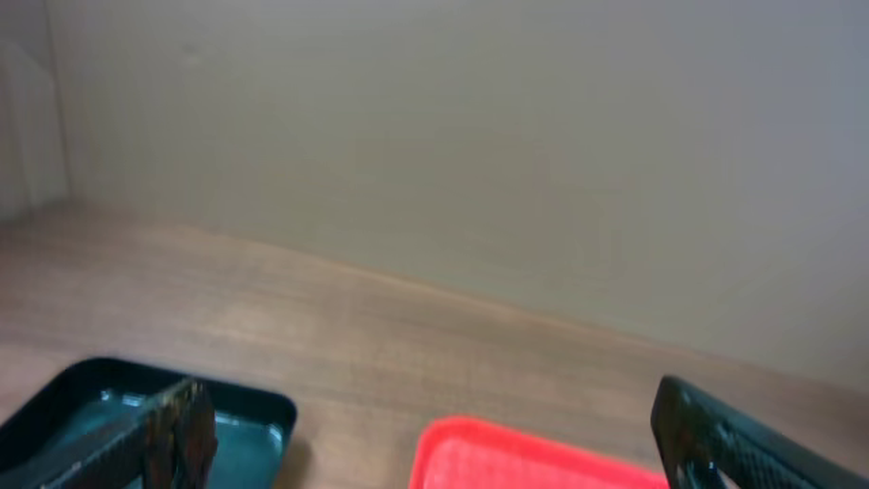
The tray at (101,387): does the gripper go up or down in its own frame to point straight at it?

down

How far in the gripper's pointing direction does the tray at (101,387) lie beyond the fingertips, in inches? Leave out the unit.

8.0

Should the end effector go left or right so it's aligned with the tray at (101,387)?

left

